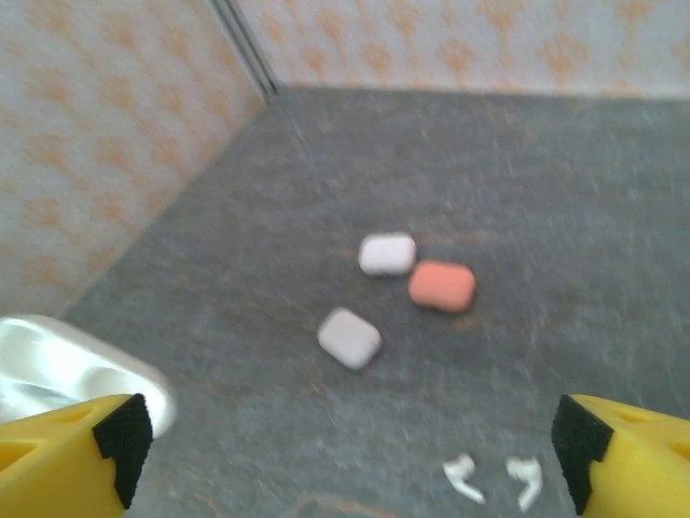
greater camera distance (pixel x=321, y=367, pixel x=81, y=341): pixel x=321, y=367
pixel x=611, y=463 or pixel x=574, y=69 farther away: pixel x=574, y=69
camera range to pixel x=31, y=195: 25 inches
